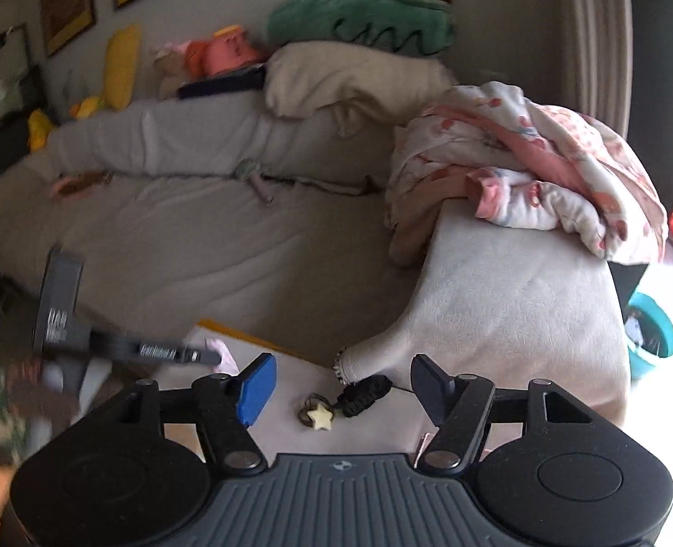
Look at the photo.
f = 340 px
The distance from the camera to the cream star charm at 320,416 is 34.5 cm.
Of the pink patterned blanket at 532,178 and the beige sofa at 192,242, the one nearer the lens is the pink patterned blanket.
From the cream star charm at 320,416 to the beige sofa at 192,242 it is 56.2 cm.
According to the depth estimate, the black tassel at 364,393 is 34.7 cm from the camera.
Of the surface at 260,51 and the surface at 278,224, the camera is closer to the surface at 278,224.
